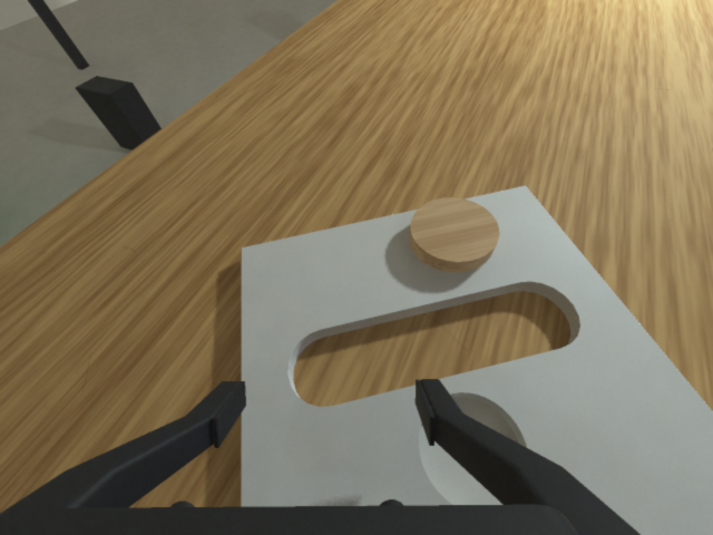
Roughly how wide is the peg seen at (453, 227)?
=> Around 54mm.
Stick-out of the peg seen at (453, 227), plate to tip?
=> Around 11mm.
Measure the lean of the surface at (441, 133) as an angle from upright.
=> Around 90°.
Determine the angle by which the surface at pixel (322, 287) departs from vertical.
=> Around 90°.
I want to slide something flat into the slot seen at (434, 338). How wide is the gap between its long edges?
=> Around 41mm.
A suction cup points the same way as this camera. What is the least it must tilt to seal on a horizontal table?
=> Around 36°.
